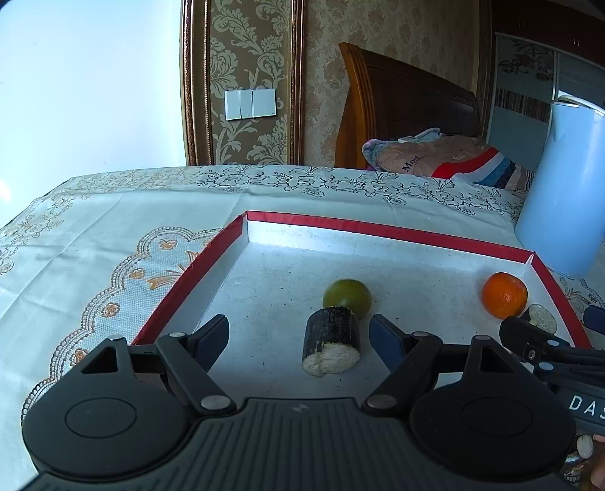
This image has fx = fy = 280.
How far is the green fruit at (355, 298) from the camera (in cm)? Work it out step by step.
Physical span ≈ 3.3 cm
Edge pixels: (326, 289), (371, 303)
Apparent span = √((371 − 326)² + (303 − 289)²) = 47 px
Distance from the camera = focal length × physical span / apparent span = 280 × 3.3 / 47 = 19.7 cm
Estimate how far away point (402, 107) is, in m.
1.14
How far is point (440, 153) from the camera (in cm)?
103.8
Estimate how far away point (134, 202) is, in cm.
36.8
